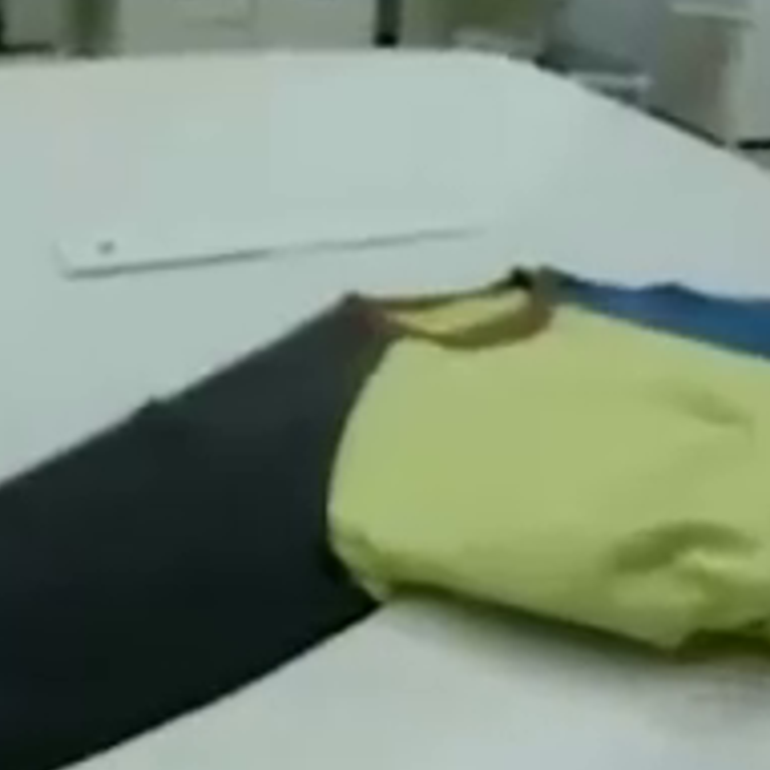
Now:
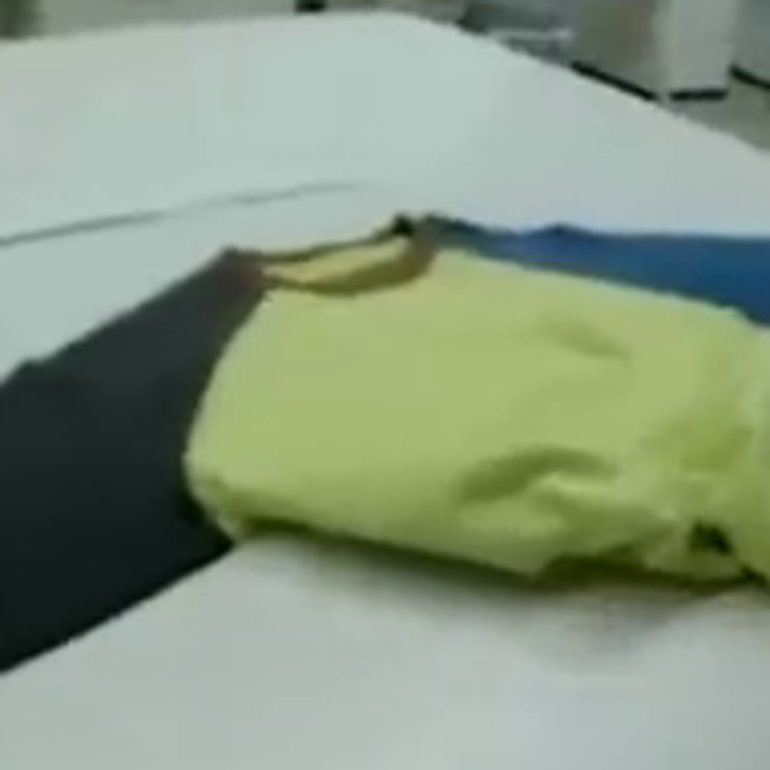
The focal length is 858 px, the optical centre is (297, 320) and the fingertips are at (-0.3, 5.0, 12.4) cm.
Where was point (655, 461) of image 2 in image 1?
out of view
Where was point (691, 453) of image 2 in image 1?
out of view
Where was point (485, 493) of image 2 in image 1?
[636, 566]
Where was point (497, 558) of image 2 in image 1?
[640, 630]
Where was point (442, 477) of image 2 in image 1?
[593, 548]
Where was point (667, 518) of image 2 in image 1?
out of view
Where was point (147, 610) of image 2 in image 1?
[293, 671]
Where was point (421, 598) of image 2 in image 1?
[561, 667]
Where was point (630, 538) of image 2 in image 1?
[764, 613]
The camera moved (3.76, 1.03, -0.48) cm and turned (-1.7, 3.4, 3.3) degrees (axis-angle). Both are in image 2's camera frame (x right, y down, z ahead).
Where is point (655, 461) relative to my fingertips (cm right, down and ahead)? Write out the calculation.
In image 1: out of view, so can't triangulate
Depth ≈ 27.5 cm
Right of the camera ≈ 12.3 cm
Down from the camera ≈ 4.9 cm
Offset = (right, down, depth) - fingertips = (12.3, 4.9, 27.5) - (-0.3, 5.0, 12.4) = (12.6, -0.1, 15.1) cm
Between the fingers? no
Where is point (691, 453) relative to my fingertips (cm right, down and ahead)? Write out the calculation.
In image 1: out of view, so can't triangulate
Depth ≈ 27.9 cm
Right of the camera ≈ 14.0 cm
Down from the camera ≈ 4.7 cm
Offset = (right, down, depth) - fingertips = (14.0, 4.7, 27.9) - (-0.3, 5.0, 12.4) = (14.3, -0.3, 15.5) cm
Between the fingers? no
